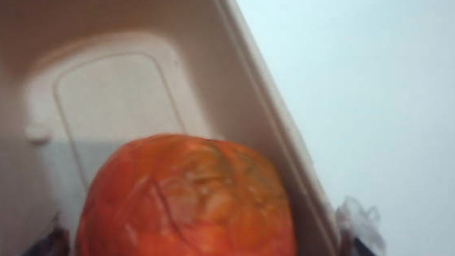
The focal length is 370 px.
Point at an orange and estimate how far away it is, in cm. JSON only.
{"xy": [185, 211], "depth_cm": 9.5}
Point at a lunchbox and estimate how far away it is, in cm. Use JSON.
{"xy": [269, 102], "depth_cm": 14.4}
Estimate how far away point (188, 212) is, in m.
0.095
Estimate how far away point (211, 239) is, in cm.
9.2
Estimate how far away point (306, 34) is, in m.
0.216
